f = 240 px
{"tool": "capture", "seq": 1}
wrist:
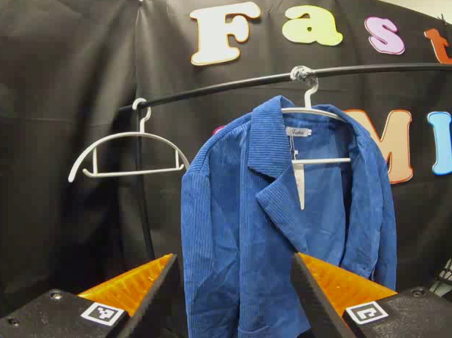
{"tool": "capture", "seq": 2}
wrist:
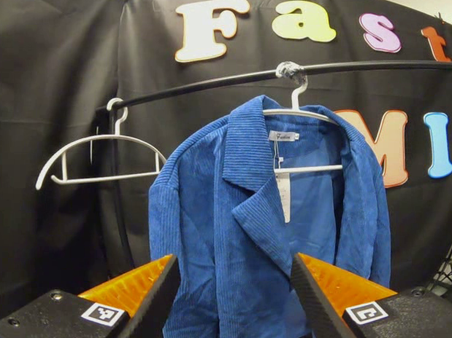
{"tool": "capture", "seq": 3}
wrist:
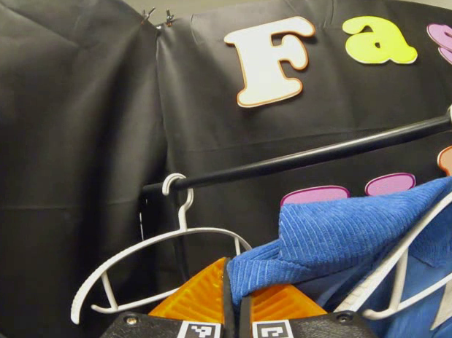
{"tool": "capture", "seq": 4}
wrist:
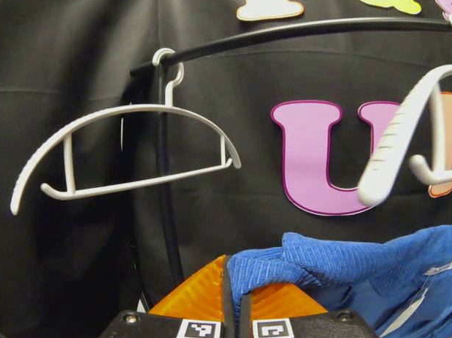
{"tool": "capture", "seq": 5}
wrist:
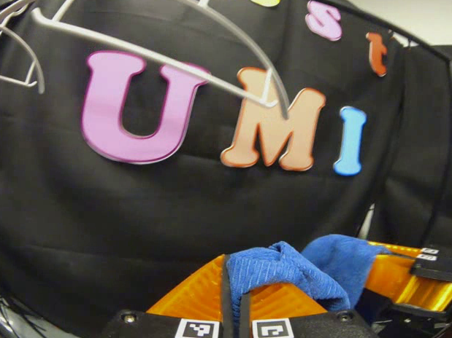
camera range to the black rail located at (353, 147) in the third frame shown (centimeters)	19.1
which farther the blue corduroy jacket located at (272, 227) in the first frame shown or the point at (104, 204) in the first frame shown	point at (104, 204) in the first frame shown
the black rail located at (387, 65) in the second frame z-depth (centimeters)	25.8
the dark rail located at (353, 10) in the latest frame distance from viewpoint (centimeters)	21.1
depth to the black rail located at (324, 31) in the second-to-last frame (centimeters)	17.3
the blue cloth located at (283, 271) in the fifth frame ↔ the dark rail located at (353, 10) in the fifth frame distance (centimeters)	35.1
